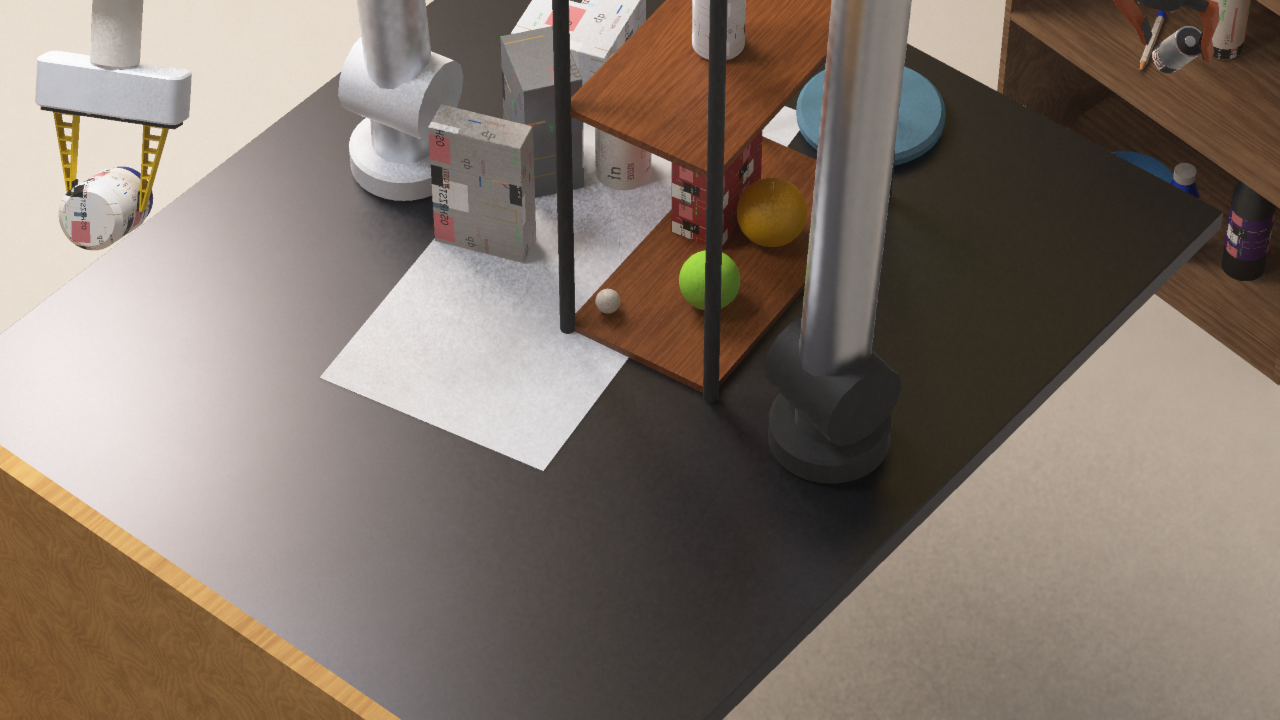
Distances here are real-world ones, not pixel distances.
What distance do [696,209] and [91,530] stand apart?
0.850m

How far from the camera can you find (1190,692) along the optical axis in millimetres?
4542

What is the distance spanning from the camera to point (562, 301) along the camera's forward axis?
12.558ft

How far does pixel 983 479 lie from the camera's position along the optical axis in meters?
4.781

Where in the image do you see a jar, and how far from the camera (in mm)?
[103,208], 3422 mm

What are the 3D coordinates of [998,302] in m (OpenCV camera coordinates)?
(0.382, -0.061, 3.894)

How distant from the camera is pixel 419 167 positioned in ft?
13.072

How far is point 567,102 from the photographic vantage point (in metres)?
3.619

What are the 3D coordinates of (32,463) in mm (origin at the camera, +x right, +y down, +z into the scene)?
(-621, 106, 3740)

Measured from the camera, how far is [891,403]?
368.9 cm

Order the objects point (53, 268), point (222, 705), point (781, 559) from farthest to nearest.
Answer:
point (53, 268)
point (781, 559)
point (222, 705)

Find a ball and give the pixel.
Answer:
(607, 301)

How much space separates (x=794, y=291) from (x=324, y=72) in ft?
5.225

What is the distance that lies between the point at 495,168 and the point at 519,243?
107mm

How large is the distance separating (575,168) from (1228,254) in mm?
1337

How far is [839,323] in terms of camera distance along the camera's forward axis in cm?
358.5

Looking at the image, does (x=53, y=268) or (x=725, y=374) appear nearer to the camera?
(x=725, y=374)

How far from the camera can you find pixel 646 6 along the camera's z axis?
4.215m

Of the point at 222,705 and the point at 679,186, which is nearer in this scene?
the point at 222,705
